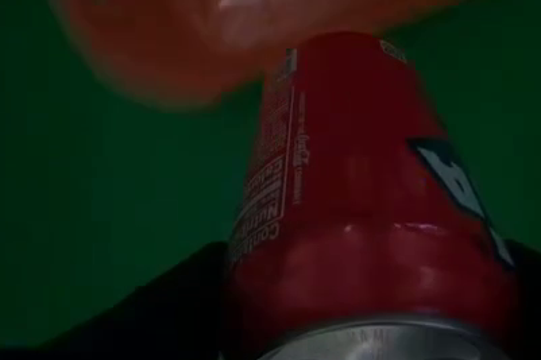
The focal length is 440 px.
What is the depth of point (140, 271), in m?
0.339
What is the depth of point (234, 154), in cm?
31.6
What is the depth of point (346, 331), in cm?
7.2
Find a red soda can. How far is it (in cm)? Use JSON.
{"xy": [371, 312], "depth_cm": 7.2}
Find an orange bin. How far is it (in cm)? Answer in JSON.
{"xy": [182, 10], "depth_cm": 28.3}
